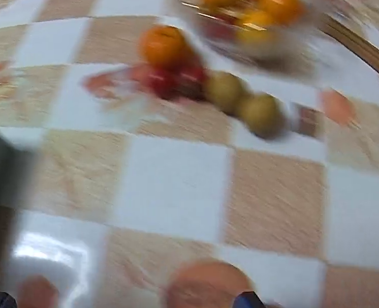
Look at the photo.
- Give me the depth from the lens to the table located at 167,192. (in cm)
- ~18.8 cm.
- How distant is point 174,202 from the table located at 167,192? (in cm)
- ~0.8 cm.
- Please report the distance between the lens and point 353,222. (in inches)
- ~7.1 in.
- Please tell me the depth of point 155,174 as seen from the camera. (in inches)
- ~7.6 in.
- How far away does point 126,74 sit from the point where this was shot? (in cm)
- ~23.3 cm.
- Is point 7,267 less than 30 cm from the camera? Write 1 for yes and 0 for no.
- 1
